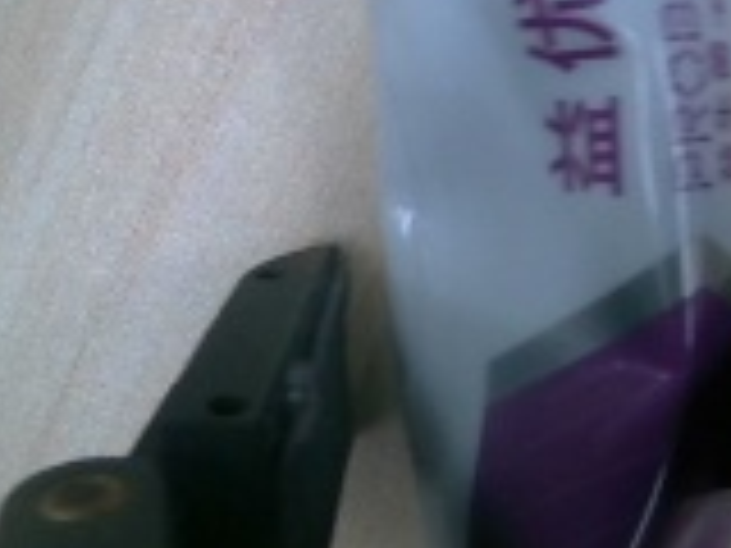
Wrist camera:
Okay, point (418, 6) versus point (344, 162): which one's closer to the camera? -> Point (418, 6).
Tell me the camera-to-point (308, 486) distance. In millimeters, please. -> Approximately 79 millimetres.
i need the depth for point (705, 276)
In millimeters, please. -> Its depth is about 78 millimetres.
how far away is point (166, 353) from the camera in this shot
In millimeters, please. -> That's 115 millimetres.
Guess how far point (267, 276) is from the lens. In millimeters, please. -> 99 millimetres from the camera.
